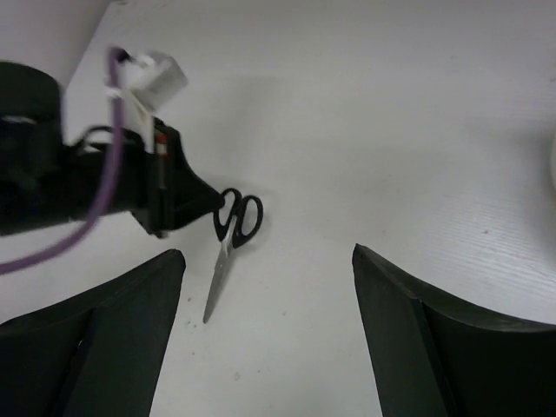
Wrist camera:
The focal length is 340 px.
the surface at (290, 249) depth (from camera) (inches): 15
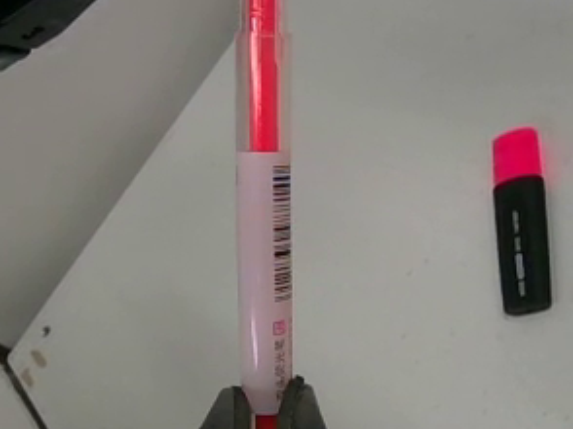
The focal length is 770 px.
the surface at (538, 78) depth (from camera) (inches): 18
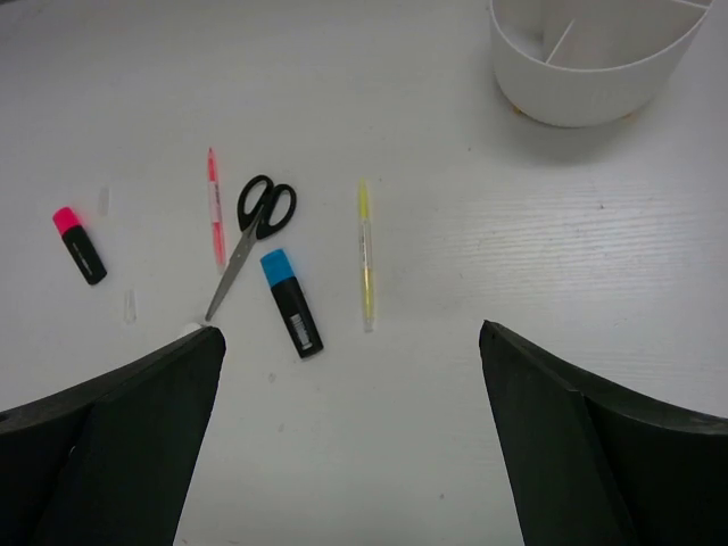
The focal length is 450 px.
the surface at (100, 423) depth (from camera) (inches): 3
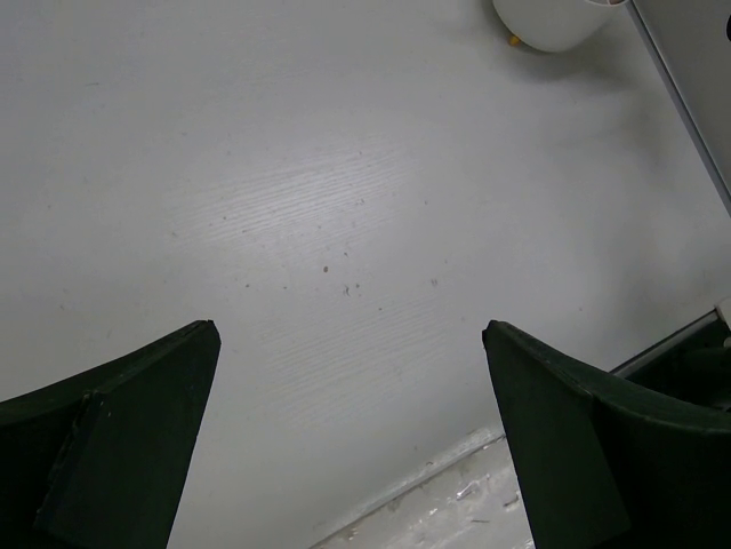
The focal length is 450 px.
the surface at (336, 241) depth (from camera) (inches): 16
